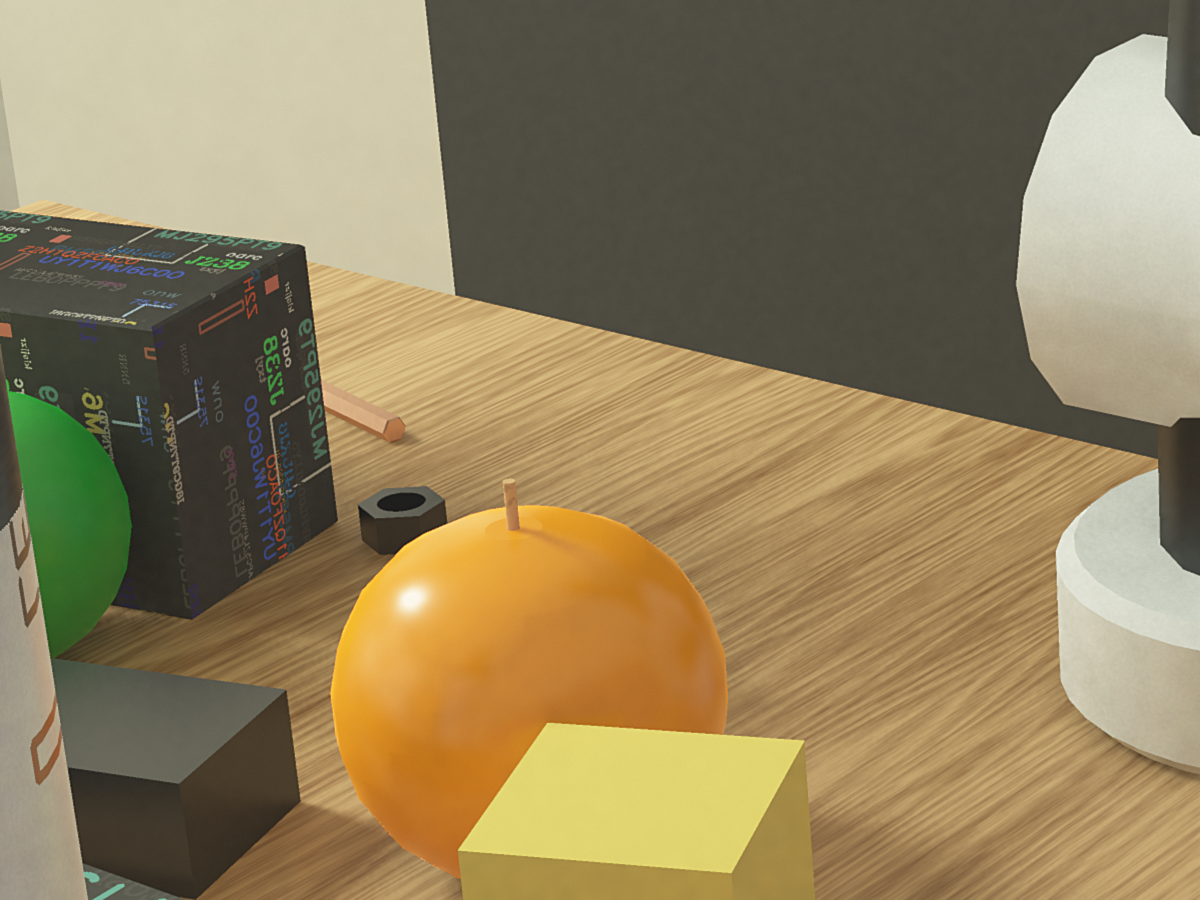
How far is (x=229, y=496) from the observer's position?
840mm

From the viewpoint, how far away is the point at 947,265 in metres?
1.168

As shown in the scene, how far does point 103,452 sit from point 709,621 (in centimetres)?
18.5

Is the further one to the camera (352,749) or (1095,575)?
(1095,575)

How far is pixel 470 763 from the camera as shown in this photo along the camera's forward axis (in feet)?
2.161

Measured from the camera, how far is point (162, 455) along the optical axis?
2.683 ft

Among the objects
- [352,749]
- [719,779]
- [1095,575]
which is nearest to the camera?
[719,779]

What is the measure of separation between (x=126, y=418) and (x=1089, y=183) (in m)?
0.246

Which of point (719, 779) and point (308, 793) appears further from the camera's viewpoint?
point (308, 793)

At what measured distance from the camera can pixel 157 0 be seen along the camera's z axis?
3.149 metres

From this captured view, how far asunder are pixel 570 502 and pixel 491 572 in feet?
0.707

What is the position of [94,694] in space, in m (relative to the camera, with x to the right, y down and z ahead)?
(-0.108, 0.052, 0.737)

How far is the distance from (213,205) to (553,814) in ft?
8.659

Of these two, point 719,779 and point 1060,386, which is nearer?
point 719,779

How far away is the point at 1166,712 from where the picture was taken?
28.11 inches

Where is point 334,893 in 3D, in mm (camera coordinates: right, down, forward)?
(-54, 91, 702)

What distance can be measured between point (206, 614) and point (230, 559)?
0.016 m

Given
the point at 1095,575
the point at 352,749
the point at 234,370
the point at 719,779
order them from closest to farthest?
the point at 719,779, the point at 352,749, the point at 1095,575, the point at 234,370

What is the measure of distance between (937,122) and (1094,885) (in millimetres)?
510

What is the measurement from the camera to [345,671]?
679 millimetres

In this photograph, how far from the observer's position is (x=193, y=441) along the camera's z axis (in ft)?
2.704

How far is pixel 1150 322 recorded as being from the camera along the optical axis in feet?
2.295

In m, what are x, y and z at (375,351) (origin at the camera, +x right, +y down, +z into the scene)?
(-0.065, -0.029, 1.000)
